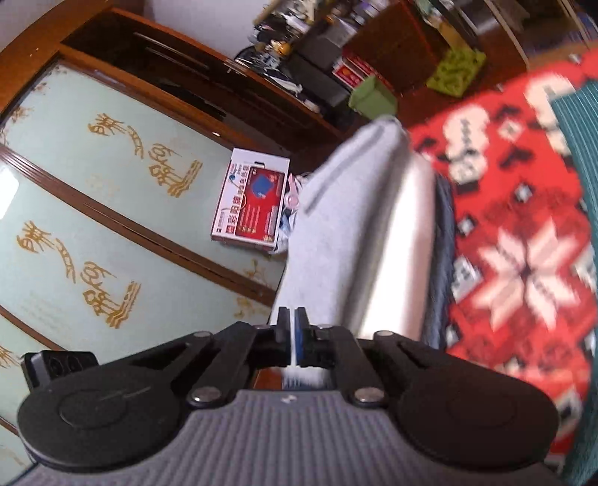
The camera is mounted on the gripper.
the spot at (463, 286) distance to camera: 20 centimeters
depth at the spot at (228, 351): 7 centimeters
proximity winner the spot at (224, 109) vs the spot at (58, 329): The spot at (58, 329)
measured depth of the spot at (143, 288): 131 centimeters
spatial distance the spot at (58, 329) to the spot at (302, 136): 245 centimeters
